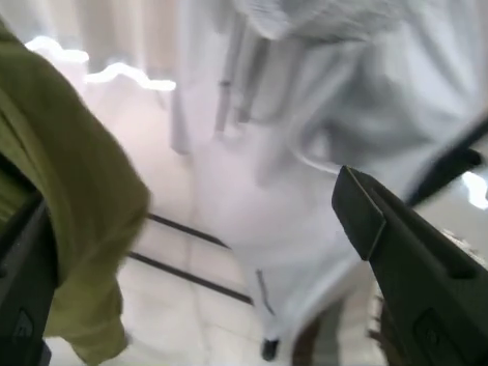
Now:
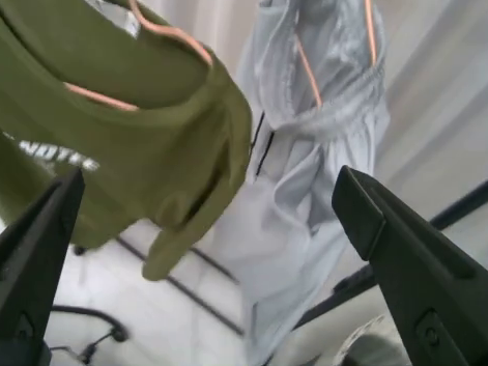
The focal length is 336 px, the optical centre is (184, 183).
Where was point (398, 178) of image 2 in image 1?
hidden
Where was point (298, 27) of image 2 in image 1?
out of view
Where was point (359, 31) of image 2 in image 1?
out of view
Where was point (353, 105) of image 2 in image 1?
out of view
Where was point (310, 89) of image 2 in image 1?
out of view
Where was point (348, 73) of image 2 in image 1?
out of view
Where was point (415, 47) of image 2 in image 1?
out of view
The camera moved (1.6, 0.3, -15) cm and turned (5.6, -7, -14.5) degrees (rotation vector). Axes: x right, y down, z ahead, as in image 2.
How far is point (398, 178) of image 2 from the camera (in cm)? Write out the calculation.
Same point in image 1: hidden, so can't triangulate
Depth by eye ≈ 113.6 cm
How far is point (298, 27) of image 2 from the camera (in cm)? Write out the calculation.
Same point in image 1: out of view, so can't triangulate
Depth by eye ≈ 44.6 cm
